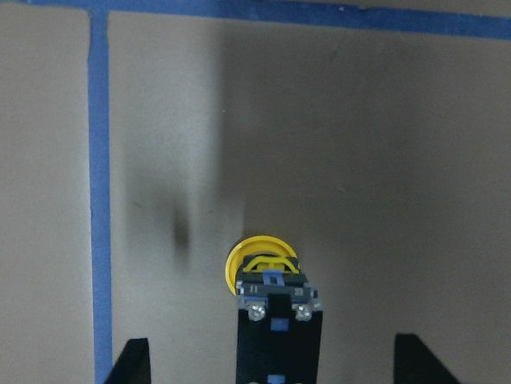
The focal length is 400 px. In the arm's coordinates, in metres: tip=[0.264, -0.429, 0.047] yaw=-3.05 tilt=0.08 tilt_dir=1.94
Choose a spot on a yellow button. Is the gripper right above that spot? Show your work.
Yellow button: pixel (262, 262)
Where the gripper would land: (268, 345)
Offset right in the image ≈ 0.000 m
Offset up in the image ≈ 0.024 m
Image right, in the arm's axes = (cos(yaw), sin(yaw)) = (cos(-3.05), sin(-3.05)) = (-0.996, -0.091)
Image up, in the arm's axes = (-sin(yaw), cos(yaw)) = (0.091, -0.996)
Move = offset right · image right + offset up · image up = 0.000 · (-0.996, -0.091) + 0.024 · (0.091, -0.996) = (0.002, -0.024) m
New position = tip + move = (0.264, -0.429) + (0.002, -0.024) = (0.266, -0.453) m
Length of the move = √(0.002² + (-0.024)²) = 0.024 m
Lined up (within 0.02 m)? 0.024 ≥ 0.02, so no
